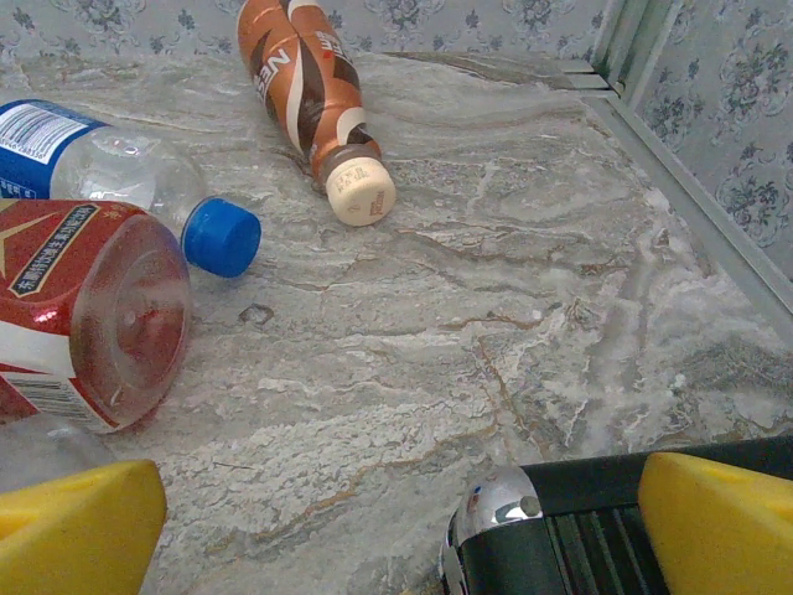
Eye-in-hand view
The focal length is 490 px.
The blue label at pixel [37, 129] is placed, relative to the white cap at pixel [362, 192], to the left in this shot.
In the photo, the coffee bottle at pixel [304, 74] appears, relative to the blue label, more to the right.
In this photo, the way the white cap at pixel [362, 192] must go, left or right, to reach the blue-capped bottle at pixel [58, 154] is left.
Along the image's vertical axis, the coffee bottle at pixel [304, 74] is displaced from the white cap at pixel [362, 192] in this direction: up.
